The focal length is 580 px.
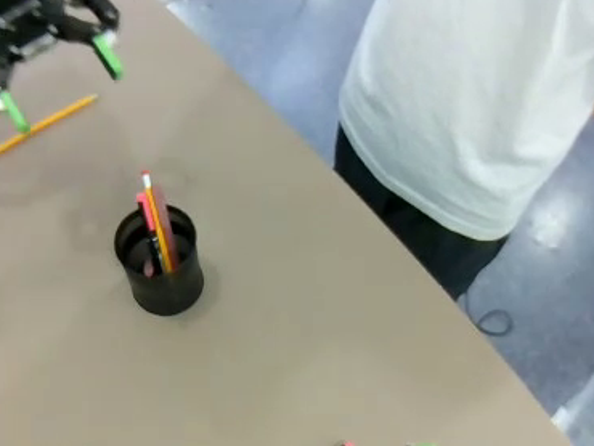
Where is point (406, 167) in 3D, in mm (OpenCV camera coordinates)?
(155, -80, 815)

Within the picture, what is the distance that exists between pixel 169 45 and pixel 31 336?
0.480 meters

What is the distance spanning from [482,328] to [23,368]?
138.3 centimetres

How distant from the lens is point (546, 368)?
1.596m

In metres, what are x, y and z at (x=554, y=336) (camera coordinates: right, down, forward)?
(0.797, 0.323, 1.655)

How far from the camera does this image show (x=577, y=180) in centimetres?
198.1

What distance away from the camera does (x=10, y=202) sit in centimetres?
68.4

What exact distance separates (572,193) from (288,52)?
3.867ft

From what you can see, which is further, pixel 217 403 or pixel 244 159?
pixel 244 159

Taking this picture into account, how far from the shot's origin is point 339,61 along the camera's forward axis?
2.206m

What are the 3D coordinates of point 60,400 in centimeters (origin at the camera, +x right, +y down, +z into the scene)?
(-24.9, 18.4, 56.0)

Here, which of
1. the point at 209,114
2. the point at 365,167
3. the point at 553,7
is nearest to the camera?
the point at 553,7

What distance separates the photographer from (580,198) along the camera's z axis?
1940 millimetres

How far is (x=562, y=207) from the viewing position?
1911mm

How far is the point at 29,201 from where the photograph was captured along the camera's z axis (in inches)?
27.09

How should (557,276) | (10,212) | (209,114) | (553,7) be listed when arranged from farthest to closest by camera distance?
1. (557,276)
2. (209,114)
3. (10,212)
4. (553,7)

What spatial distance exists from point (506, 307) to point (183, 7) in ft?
5.664

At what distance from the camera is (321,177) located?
2.392 ft

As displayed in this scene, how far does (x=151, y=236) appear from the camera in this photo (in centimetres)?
59.5

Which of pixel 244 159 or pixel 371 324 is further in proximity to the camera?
pixel 244 159

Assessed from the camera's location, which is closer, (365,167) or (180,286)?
(180,286)

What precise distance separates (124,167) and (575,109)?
1.817 ft

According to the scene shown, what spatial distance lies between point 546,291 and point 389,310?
1.296m
